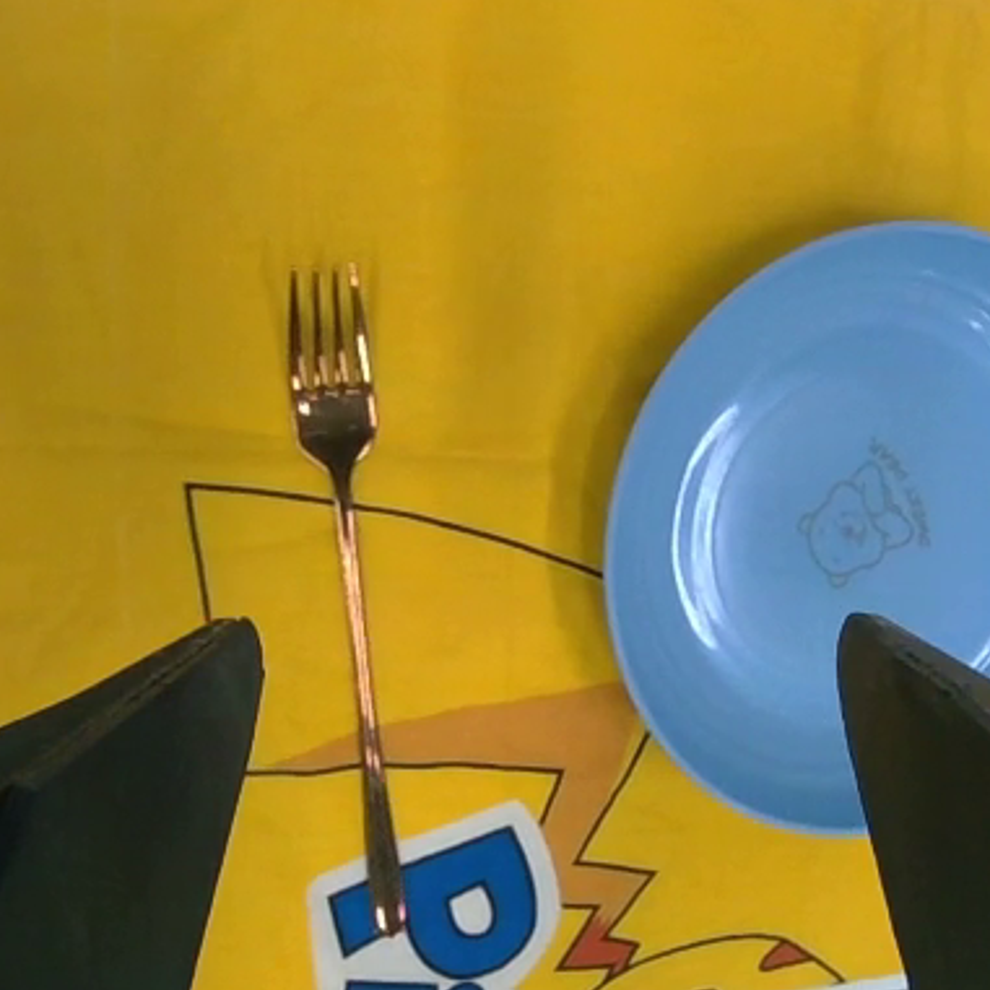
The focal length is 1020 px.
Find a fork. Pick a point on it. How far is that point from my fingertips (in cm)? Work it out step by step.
Where the fingertips would meet: at (544, 644), depth ≈ 14.9 cm
Fork: at (331, 383), depth ≈ 29.1 cm
Ahead = object depth - fingertip depth = 29.1 - 14.9 = 14.2 cm
Right of the fingertips ≈ -6.0 cm
Down from the fingertips ≈ -5.6 cm
Straight-line distance = sqrt(ahead^2 + right^2 + down^2) = sqrt(14.2^2 + (-6.0)^2 + (-5.6)^2) = 16.4 cm
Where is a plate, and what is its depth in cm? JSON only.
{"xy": [897, 432], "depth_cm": 33.9}
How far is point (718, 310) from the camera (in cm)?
29.3
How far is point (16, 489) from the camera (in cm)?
27.5
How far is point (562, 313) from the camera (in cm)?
30.5
